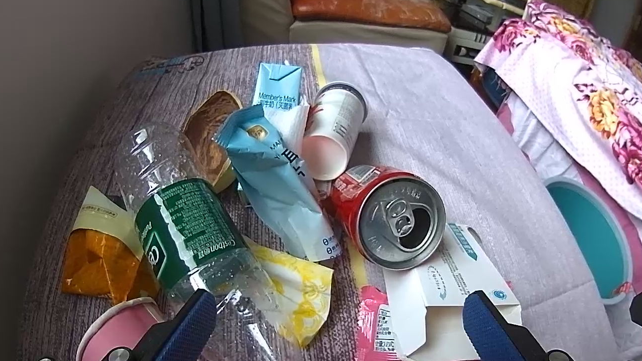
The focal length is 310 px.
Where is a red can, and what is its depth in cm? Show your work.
Position in the image: (385, 214)
Edges: (365, 258), (407, 172)
Apparent span = √((407 - 365)² + (258 - 172)²) = 96 px
Real span ≈ 5.3 cm
Distance = focal length × real span / apparent span = 310 × 5.3 / 96 = 17.1 cm
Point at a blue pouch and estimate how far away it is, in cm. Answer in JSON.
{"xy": [276, 180], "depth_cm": 18.4}
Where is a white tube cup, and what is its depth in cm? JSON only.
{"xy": [333, 129], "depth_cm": 23.4}
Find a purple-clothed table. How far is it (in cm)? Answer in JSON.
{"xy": [436, 125], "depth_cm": 35.8}
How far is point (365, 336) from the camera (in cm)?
17.7
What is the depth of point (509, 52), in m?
0.655
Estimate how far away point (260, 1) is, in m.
0.867
